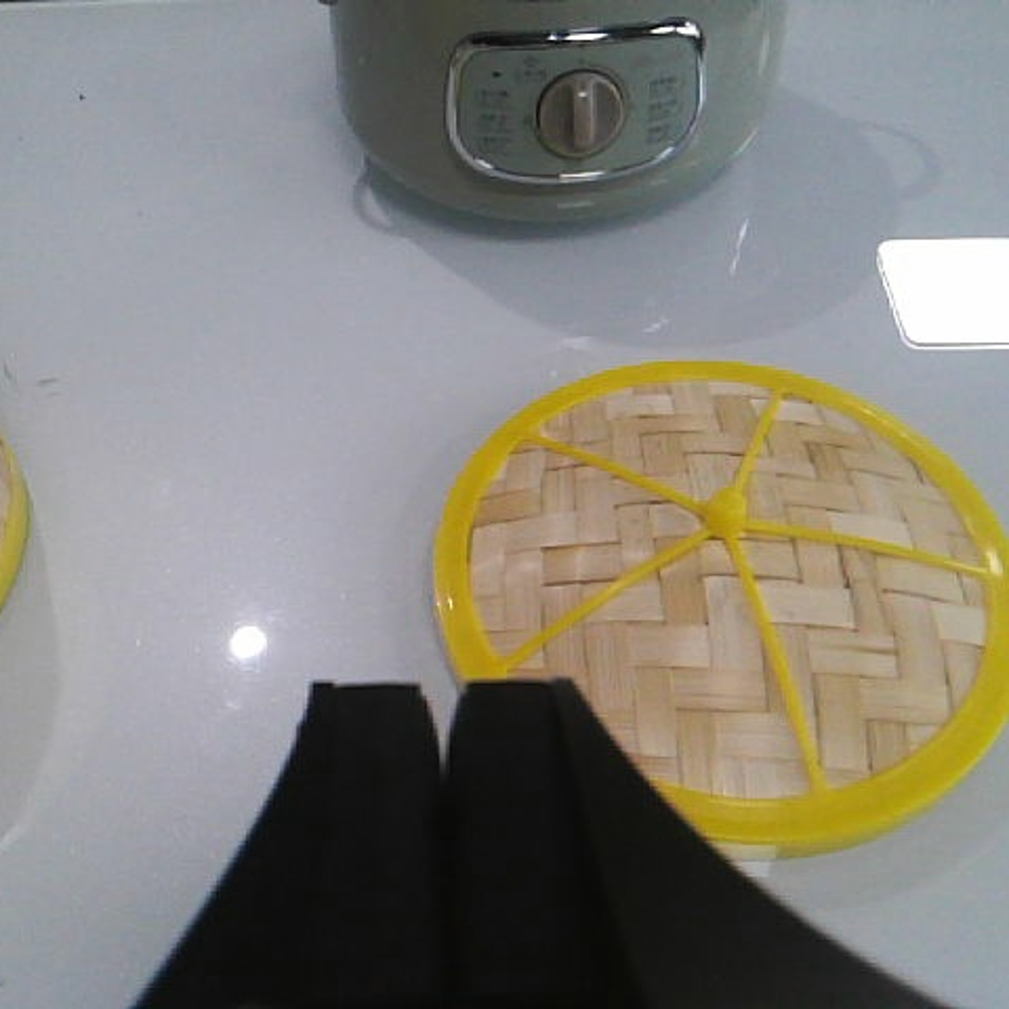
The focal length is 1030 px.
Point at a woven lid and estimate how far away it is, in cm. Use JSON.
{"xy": [772, 587], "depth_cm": 37.5}
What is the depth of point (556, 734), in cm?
10.7
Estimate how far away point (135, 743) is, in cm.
38.9
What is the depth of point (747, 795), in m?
0.345
